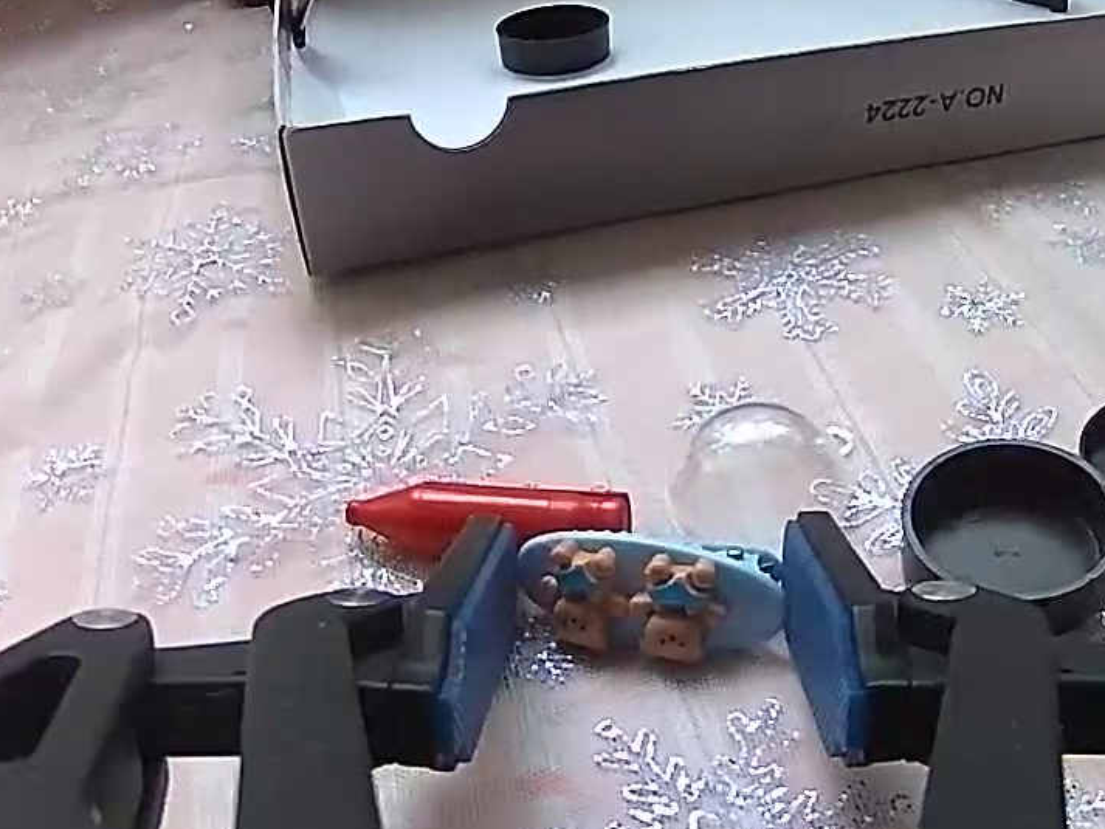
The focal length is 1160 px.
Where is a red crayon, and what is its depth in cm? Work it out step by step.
Location: (419, 518)
Edge pixels: (362, 529), (617, 492)
Span in pixels = √((617 - 362)² + (529 - 492)²) = 258 px
Actual span ≈ 4.1 cm
Distance from the camera = focal length × actual span / span in pixels = 1160 × 4.1 / 258 = 18.4 cm
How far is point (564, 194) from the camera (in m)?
0.250
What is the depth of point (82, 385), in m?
0.216
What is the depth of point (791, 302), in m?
0.231
